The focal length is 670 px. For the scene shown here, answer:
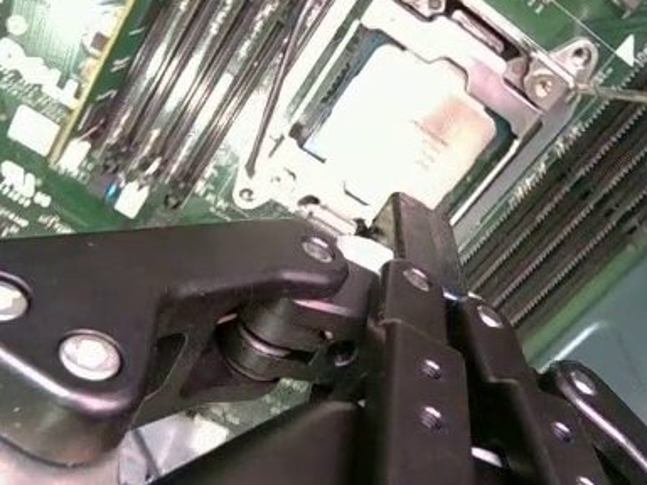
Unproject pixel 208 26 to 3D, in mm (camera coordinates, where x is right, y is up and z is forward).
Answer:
(-32, 61, 194)

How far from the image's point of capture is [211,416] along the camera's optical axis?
0.27 meters

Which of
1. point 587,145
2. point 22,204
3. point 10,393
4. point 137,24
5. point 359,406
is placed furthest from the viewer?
point 22,204

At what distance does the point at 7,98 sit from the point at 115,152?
0.127ft

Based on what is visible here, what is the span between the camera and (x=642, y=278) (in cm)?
21.4

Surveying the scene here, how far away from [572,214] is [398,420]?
0.15 meters

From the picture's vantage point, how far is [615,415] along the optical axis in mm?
110

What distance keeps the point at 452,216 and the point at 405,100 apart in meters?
0.04

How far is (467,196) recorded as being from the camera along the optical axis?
0.679ft

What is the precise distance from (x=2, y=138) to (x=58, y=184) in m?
0.02

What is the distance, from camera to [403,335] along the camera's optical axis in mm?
96

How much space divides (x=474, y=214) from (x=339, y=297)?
111 millimetres

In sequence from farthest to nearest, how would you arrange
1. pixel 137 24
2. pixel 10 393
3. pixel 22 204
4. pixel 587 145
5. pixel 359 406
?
pixel 22 204, pixel 587 145, pixel 137 24, pixel 359 406, pixel 10 393

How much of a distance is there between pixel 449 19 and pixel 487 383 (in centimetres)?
11.7

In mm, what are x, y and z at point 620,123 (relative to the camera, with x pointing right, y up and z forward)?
(88, 35, 196)

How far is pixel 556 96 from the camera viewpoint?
19.1 centimetres

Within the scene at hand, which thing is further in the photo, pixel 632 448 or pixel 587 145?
pixel 587 145

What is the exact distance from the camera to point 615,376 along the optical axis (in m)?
0.20

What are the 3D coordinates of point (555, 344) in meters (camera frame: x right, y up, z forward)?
(0.083, -0.037, 0.234)

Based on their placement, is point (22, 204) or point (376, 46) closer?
point (376, 46)

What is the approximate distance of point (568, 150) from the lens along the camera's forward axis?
20.3 centimetres

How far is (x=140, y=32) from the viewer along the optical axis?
0.18 meters

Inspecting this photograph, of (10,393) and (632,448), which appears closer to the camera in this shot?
(10,393)
